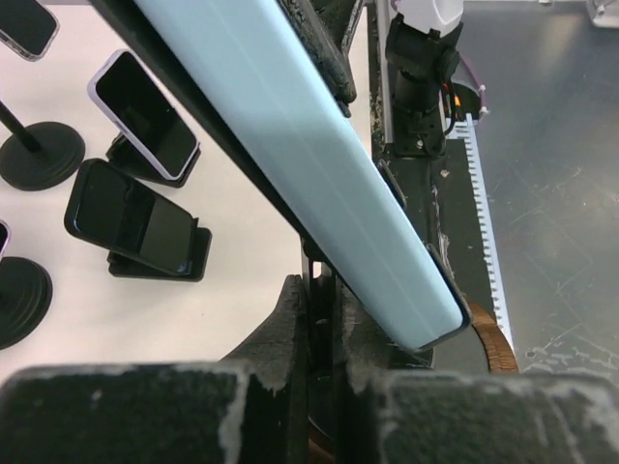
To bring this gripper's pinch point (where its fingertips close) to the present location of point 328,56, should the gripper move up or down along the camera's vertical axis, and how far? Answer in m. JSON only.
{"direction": "up", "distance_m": 0.053}

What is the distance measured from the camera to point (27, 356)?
18.59 inches

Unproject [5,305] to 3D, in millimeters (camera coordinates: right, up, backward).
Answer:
(-342, -83, -483)

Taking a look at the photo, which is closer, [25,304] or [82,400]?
[82,400]

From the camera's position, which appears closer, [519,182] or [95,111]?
[519,182]

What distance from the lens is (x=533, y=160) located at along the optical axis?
0.559 meters

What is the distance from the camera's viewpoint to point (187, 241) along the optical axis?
19.01 inches

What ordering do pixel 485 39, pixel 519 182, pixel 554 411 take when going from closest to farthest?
pixel 554 411, pixel 519 182, pixel 485 39

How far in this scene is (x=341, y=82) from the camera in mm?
83

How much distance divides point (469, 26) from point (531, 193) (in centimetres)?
33.8

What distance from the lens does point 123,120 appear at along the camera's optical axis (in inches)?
18.42

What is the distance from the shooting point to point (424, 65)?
500mm

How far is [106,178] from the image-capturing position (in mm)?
388

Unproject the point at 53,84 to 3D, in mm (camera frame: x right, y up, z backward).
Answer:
(-400, 232, -670)

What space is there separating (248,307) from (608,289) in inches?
16.59

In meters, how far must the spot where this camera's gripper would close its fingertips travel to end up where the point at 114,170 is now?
0.319

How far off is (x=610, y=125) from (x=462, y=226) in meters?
0.294

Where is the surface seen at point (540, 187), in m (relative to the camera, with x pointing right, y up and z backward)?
(0.306, 0.060, -0.538)

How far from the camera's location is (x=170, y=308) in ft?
1.605

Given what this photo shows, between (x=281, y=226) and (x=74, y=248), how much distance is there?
259mm

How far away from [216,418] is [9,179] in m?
0.674

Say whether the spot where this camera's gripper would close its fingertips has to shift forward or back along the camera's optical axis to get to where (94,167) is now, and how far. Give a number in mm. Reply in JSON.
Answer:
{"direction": "forward", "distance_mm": 226}

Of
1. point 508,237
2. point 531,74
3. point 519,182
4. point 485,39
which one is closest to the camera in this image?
point 508,237

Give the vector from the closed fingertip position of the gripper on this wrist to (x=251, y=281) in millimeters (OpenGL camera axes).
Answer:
(-72, -40, -351)

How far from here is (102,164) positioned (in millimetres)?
383

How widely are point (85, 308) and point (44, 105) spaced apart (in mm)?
350
